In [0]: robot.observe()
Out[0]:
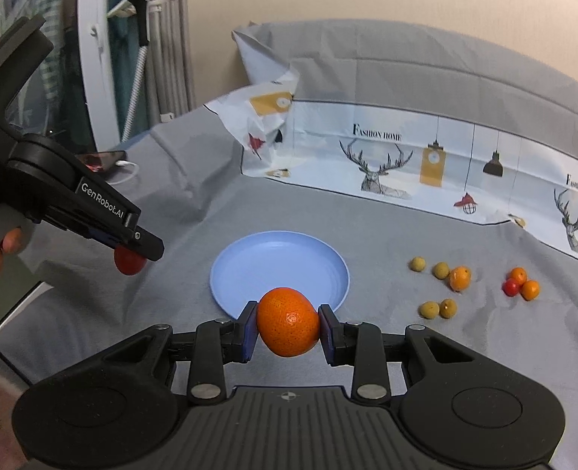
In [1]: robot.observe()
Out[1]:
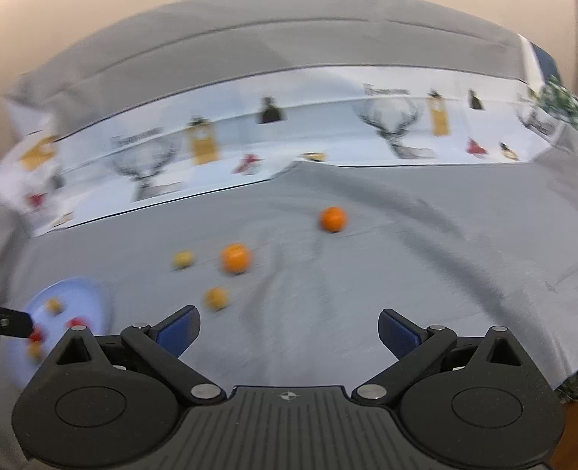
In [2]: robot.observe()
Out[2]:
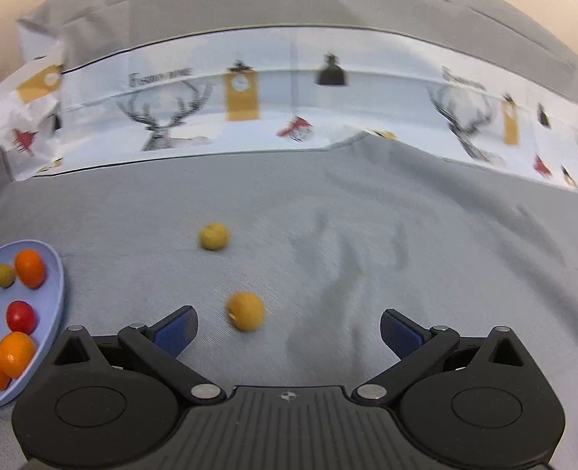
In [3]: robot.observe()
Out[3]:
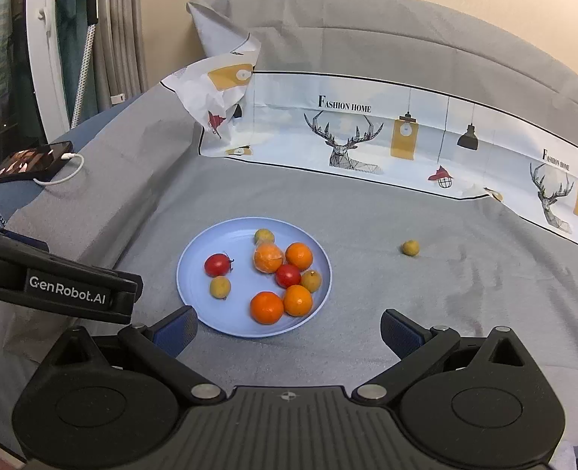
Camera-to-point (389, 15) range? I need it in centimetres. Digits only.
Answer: 46.7
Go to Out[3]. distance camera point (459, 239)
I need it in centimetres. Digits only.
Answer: 43.4
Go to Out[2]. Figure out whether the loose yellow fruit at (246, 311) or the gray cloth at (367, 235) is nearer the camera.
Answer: loose yellow fruit
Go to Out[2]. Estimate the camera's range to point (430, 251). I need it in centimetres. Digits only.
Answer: 24.3
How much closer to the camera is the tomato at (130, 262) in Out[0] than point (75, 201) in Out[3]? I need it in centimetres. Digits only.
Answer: 7.8
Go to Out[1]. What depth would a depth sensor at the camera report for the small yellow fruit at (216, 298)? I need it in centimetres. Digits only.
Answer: 31.7
